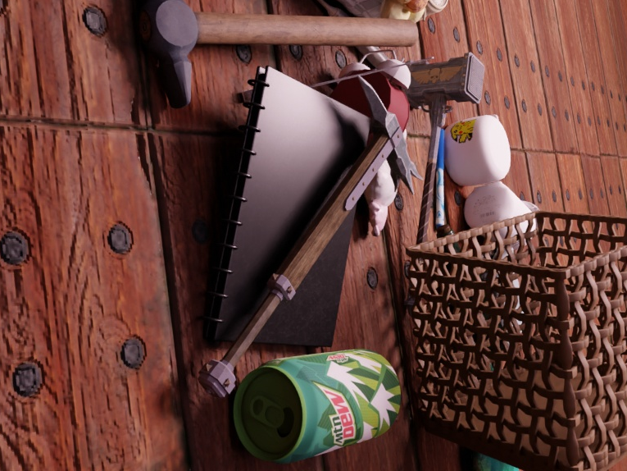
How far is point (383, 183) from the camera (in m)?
0.820
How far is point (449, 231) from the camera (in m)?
0.940
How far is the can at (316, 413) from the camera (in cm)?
65.6
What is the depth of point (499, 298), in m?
1.022
